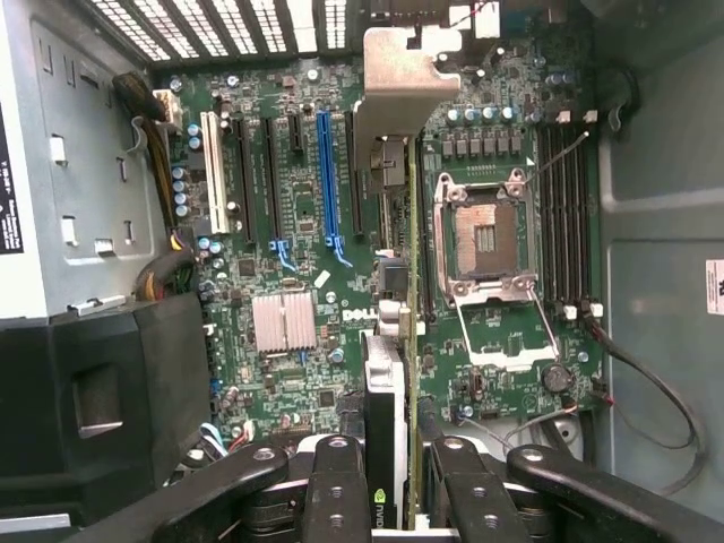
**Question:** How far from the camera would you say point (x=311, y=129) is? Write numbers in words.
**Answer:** Thirty-three centimetres.

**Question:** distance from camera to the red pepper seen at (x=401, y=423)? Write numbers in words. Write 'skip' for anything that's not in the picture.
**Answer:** skip

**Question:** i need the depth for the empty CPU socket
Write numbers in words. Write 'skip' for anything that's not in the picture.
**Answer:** Thirty-four centimetres.

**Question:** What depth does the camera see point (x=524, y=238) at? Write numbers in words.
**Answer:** Thirty-four centimetres.

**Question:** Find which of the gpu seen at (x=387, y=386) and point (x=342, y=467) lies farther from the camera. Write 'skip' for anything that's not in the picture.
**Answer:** The gpu seen at (x=387, y=386).

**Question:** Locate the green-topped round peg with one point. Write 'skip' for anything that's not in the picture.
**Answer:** skip

